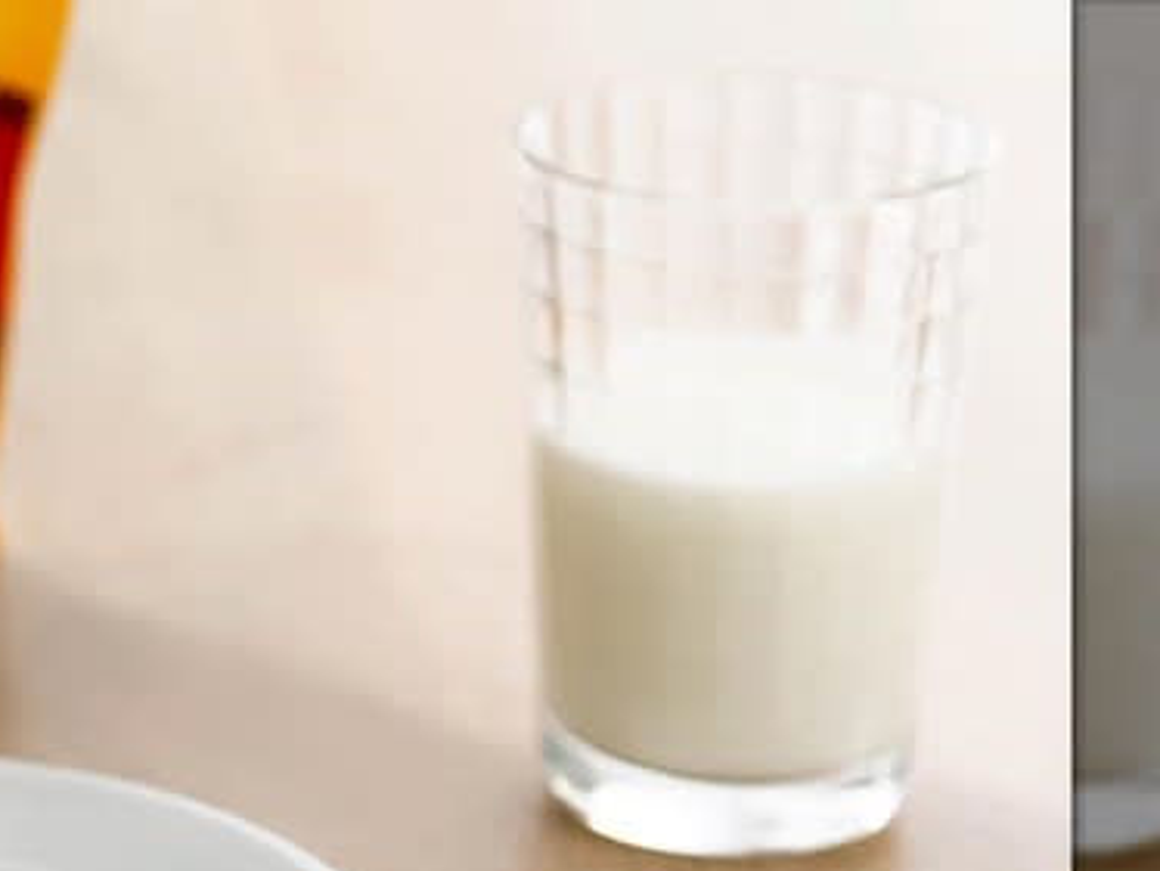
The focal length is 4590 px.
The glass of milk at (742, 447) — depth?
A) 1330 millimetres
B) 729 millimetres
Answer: B) 729 millimetres
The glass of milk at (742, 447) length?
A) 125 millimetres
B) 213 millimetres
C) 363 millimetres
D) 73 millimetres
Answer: A) 125 millimetres
